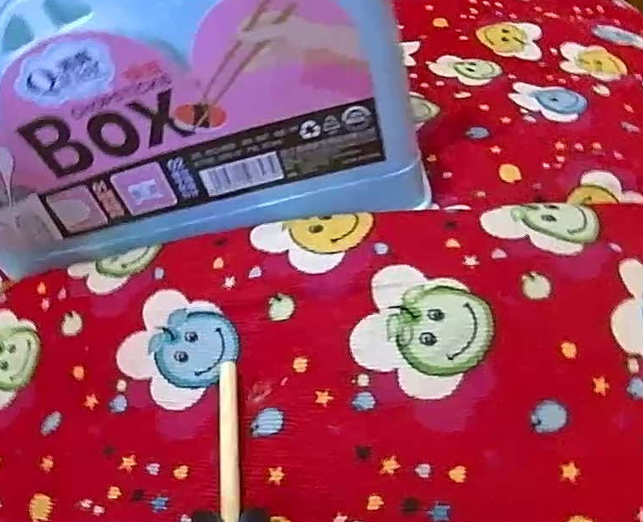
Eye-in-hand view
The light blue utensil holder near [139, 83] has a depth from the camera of 14 centimeters.
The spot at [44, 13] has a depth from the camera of 12 centimeters.
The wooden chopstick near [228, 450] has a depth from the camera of 13 centimeters.
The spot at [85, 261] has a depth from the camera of 19 centimeters.
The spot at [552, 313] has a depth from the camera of 13 centimeters.
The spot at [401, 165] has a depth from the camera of 18 centimeters.
